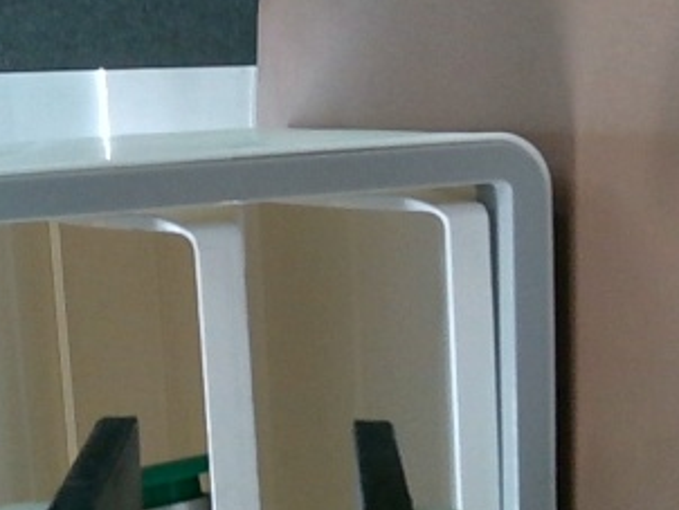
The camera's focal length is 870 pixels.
From where this photo was taken, how far away is point x=594, y=158? Give it in cm. A rough figure will do. Reply in plain English.
I'd say 22 centimeters.
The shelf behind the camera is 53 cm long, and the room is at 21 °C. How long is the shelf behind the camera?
53 cm
Along the optical axis, what's the offset from point x=3, y=284 to the point near x=171, y=479? Give it in cm. A rough figure will do. Reply in plain English.
4 centimeters behind.
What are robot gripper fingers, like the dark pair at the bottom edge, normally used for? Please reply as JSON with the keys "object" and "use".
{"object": "gripper fingers", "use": "grasping and holding things"}
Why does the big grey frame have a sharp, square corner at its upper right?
It doesn't; that corner is rounded.
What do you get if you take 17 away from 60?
Taking 17 away from 60 leaves 43.
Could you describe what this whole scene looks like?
A grey and white frame fills much of the view, with pale upright panels and beige surfaces visible inside it. Two dark pieces poke up from the bottom edge, with part of a green object near the left one. A plain pinkish-brown surface is on the right, and a dark patch sits at the top left.
